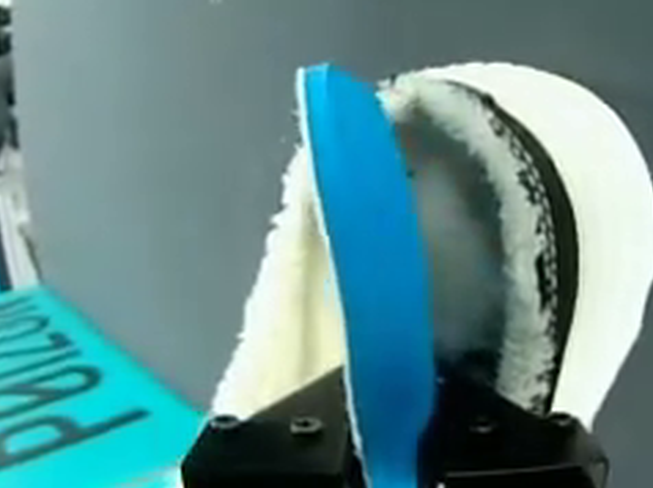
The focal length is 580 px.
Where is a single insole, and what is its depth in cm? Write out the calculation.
Pixel: (360, 286)
Edge pixels: (342, 306), (429, 291)
Apparent size = √((429 - 342)² + (306 - 291)²) = 88 px
Real size ≈ 1.3 cm
Distance from the camera = focal length × real size / apparent size = 580 × 1.3 / 88 = 8.6 cm
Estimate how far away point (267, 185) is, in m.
0.218
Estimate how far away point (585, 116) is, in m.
0.123
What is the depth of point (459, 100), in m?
0.112
